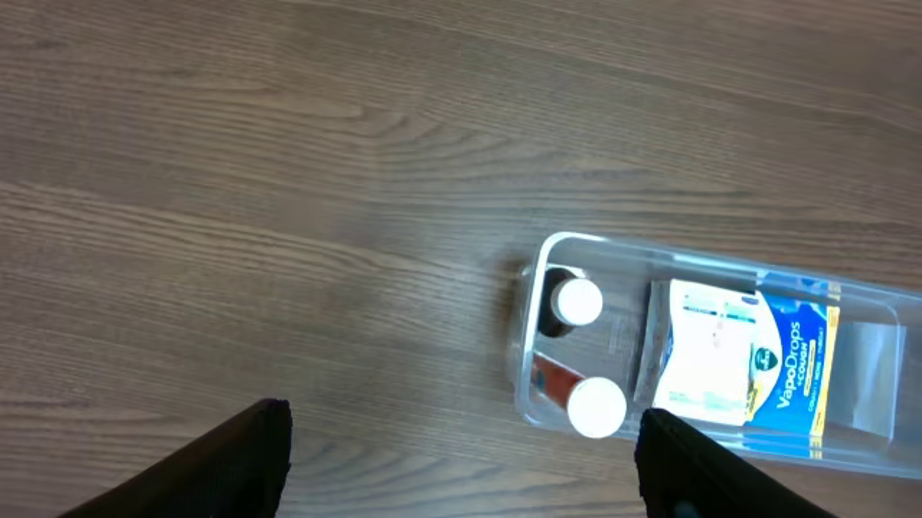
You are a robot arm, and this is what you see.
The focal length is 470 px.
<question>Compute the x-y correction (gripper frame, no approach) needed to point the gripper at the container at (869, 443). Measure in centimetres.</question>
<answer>32.7 cm right, then 22.5 cm down</answer>
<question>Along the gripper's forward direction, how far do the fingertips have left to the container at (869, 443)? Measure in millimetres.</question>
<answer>200 mm</answer>
